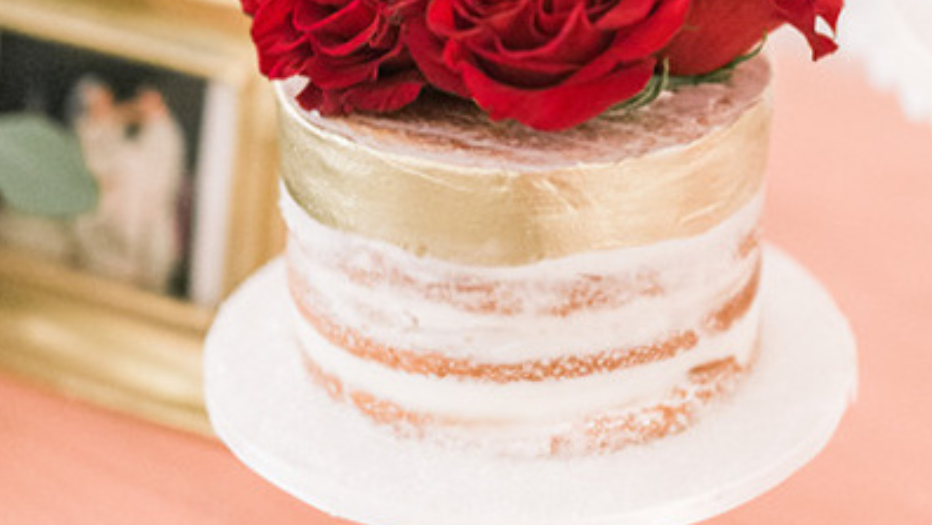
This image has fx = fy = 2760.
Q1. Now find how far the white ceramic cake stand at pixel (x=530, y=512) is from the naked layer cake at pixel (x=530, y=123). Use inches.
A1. 4.4 inches.

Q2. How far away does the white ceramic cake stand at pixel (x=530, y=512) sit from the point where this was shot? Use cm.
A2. 77.4 centimetres.

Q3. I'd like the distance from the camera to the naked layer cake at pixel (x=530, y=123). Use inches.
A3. 29.9 inches.

